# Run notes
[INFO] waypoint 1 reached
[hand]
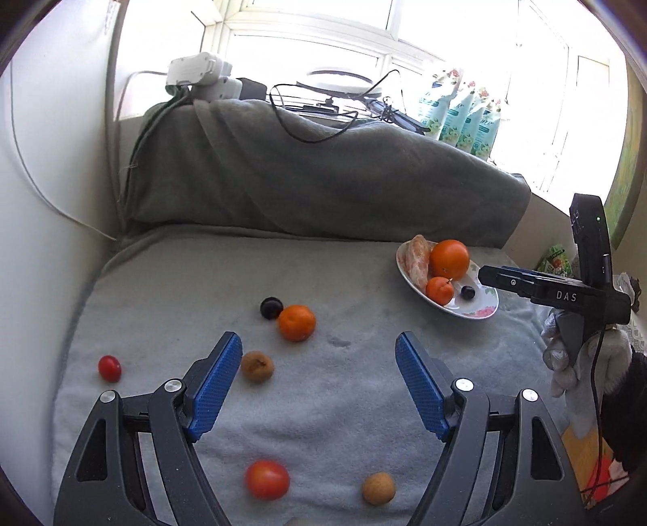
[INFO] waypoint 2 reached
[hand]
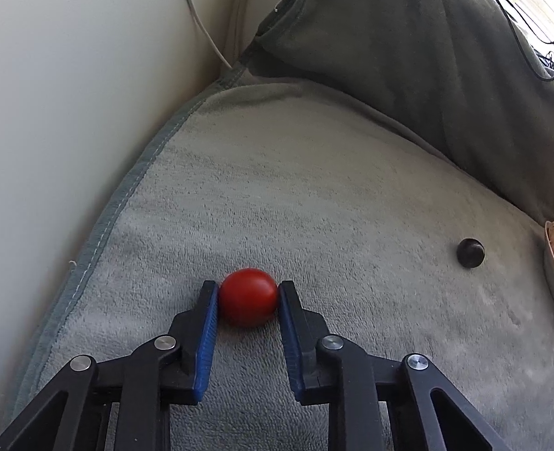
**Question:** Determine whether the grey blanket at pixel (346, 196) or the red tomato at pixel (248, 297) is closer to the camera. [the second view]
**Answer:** The red tomato

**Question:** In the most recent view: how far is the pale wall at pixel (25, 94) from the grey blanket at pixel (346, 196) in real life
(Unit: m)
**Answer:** 0.184 m

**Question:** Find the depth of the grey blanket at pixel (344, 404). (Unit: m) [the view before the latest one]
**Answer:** 0.193 m

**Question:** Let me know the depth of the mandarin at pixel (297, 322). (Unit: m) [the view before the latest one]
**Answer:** 0.231 m

